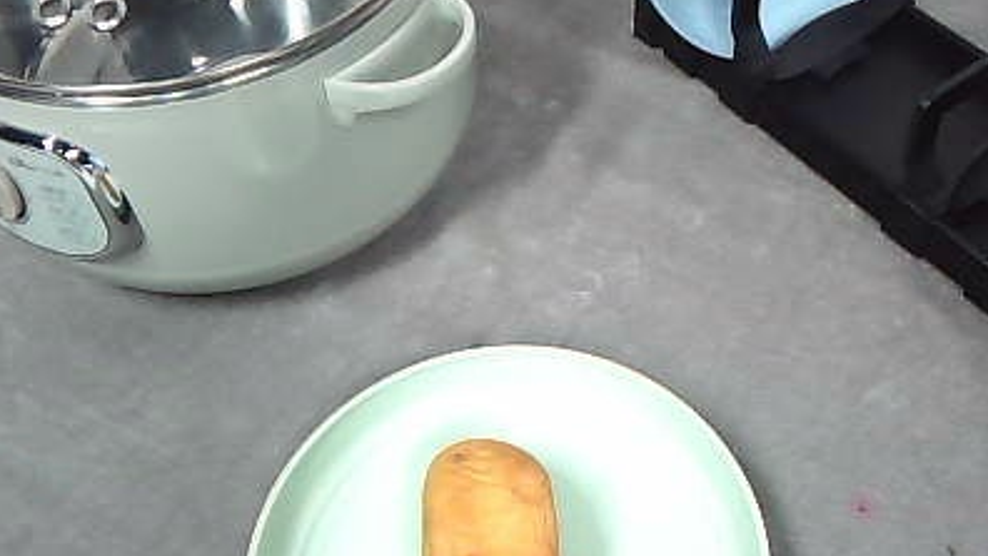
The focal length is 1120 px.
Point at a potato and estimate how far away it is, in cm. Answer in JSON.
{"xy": [487, 492], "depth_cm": 41.5}
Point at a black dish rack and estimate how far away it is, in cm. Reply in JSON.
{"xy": [946, 188], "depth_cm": 52.7}
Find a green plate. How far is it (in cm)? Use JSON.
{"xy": [657, 512], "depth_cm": 45.9}
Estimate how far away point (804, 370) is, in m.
0.505
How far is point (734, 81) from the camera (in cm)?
59.0
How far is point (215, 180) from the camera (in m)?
0.461
